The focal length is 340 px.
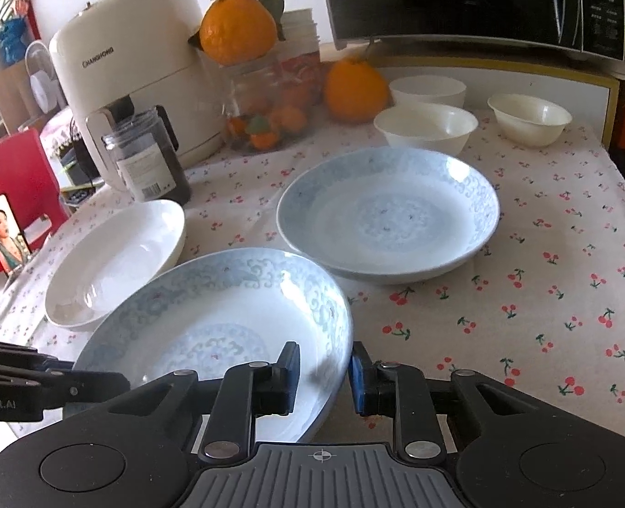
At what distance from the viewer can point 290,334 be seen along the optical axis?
16.4 centimetres

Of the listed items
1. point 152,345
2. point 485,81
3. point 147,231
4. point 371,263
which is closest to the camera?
point 152,345

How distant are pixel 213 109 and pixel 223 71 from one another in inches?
2.09

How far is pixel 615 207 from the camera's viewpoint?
0.239 meters

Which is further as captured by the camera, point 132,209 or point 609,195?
point 132,209

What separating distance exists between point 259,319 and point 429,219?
0.551ft

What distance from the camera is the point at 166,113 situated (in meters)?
0.412

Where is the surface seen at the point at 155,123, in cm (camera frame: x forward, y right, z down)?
(33.7, -17.7, -14.6)

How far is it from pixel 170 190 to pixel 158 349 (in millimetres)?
241

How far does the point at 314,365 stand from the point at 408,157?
0.246m

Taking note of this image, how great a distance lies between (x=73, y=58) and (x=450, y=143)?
1.619 ft

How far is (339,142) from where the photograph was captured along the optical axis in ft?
1.407

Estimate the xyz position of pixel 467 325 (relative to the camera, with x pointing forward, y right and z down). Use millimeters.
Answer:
(198, 98, 44)

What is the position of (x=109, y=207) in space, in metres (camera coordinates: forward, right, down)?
(0.457, -0.311, -0.074)

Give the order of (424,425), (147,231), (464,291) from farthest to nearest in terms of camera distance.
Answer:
(147,231) > (464,291) > (424,425)

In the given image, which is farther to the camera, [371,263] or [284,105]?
[284,105]

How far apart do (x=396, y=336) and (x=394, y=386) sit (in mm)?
120

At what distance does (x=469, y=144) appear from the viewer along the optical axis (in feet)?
1.219

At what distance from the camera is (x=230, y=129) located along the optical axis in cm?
43.8

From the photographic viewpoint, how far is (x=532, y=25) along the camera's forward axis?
0.325 meters

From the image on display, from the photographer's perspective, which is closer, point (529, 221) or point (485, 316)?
point (485, 316)

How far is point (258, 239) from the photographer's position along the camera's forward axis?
11.99 inches

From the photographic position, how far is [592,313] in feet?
0.576
